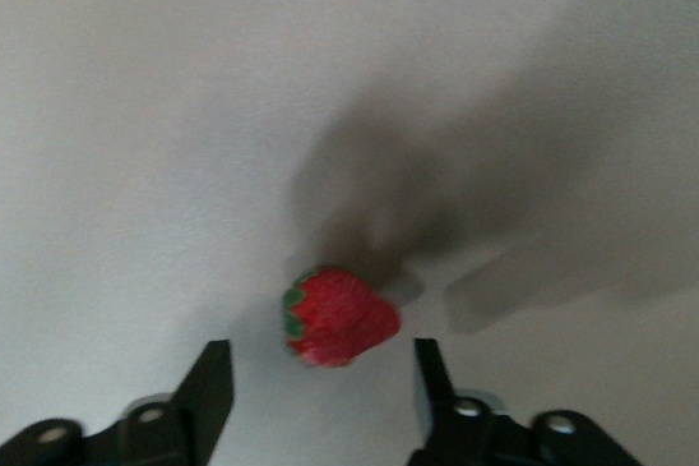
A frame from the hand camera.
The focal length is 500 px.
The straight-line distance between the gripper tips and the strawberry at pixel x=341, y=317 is 0.7 inches.
